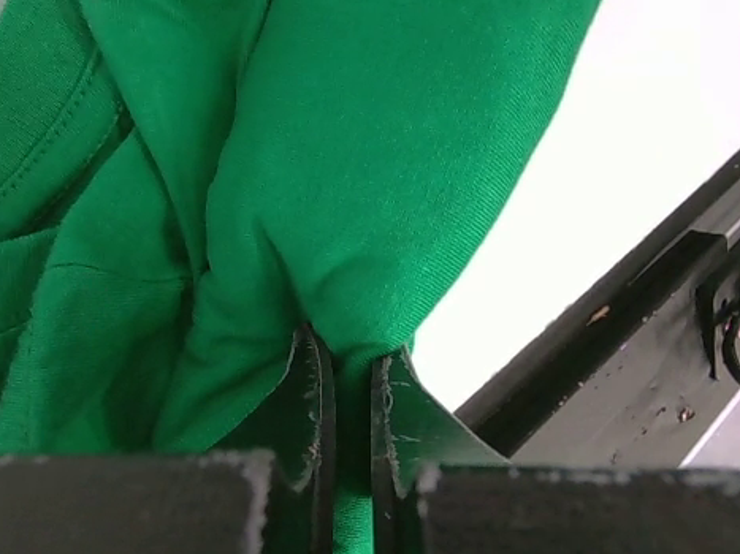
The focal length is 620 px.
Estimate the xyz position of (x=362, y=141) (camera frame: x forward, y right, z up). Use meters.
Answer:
(0.125, -0.002, 0.027)

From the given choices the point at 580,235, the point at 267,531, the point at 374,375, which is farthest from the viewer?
the point at 580,235

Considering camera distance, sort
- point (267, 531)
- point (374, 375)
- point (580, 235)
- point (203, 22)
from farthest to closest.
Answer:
point (580, 235) > point (203, 22) > point (374, 375) > point (267, 531)

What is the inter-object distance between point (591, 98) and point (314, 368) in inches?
7.16

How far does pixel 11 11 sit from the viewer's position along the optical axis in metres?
0.12

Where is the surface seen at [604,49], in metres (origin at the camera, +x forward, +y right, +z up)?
(0.239, 0.091, 0.088)

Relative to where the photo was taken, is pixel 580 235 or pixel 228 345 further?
pixel 580 235

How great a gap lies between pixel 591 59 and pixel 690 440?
25.1 centimetres

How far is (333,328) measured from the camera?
12.3 cm

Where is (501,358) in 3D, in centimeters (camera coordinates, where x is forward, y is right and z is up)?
(24.7, 5.2, -3.2)

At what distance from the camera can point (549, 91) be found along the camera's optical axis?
0.12 metres

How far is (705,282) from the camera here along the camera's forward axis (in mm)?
330

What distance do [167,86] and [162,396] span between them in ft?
0.24

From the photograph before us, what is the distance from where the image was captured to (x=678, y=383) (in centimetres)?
34.2

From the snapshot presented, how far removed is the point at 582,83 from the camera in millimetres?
236

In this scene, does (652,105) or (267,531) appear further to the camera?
(652,105)

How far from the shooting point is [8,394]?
12.9 centimetres

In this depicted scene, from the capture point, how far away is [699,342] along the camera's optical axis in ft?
1.13

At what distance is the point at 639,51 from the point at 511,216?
0.308ft

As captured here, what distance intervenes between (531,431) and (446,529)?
0.25 metres

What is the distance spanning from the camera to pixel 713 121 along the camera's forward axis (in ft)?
1.00

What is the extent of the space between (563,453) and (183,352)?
0.20 m

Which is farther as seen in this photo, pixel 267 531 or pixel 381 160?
pixel 381 160
